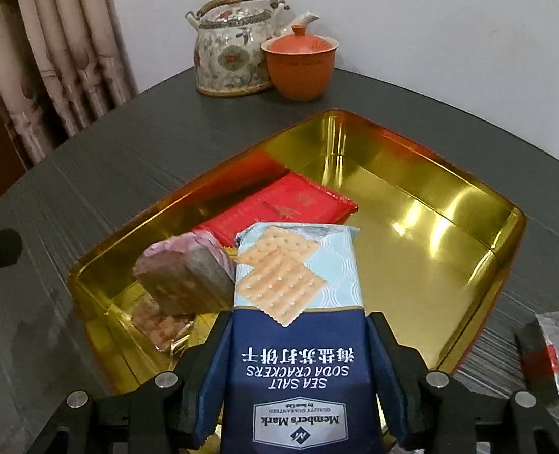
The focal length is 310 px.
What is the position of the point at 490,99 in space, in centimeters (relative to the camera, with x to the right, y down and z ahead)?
(25.8, -16.2, 30.0)

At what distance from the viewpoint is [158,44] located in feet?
2.134

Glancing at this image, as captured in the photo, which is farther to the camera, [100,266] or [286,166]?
[286,166]

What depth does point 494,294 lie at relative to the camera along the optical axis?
12.8 cm

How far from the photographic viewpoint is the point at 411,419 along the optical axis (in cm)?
6.0

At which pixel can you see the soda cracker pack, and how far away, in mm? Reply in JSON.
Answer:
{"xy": [302, 332], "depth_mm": 104}

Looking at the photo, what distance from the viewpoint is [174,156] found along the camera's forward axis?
295mm

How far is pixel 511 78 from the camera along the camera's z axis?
0.863 feet

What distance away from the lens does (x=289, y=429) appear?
8.1 centimetres

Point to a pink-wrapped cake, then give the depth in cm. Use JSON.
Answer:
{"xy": [182, 273], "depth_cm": 13.3}

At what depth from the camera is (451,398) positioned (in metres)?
0.060

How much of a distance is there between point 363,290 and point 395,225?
0.060m

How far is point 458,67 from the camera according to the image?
0.999ft

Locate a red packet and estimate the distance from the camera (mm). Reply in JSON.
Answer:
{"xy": [289, 210], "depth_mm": 207}

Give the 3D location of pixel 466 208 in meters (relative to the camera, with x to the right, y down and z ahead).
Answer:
(0.133, -0.014, 0.195)

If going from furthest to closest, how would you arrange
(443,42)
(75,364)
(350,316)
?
(443,42) > (75,364) > (350,316)

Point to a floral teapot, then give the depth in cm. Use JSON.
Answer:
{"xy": [236, 52], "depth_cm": 33.0}

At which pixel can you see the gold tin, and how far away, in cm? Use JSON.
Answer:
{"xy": [495, 245], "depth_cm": 18.5}

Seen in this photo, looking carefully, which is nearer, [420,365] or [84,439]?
[84,439]

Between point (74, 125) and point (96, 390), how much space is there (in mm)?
879

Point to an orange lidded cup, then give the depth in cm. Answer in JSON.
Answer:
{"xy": [300, 65], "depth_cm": 30.2}

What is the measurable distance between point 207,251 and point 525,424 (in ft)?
0.416

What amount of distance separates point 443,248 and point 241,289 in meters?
0.154
